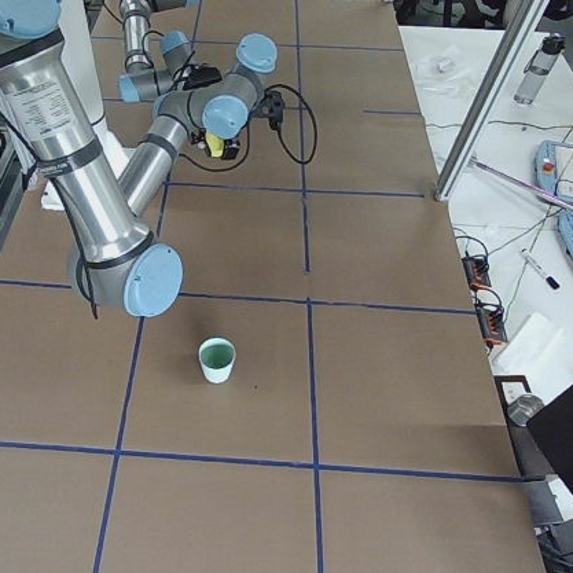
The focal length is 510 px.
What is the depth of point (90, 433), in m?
1.05
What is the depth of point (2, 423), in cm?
105.8
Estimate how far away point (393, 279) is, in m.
1.28
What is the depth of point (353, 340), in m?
1.18
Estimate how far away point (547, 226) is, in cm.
152.8
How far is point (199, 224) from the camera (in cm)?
138.4
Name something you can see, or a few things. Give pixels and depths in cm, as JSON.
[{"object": "clear water bottle", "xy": [542, 62], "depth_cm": 181.0}, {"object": "aluminium frame post", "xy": [529, 13], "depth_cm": 101.6}]
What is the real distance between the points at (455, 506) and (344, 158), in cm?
103.0
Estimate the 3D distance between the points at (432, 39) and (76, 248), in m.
2.04
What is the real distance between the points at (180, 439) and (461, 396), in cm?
61.0
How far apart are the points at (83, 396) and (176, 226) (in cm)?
54.0
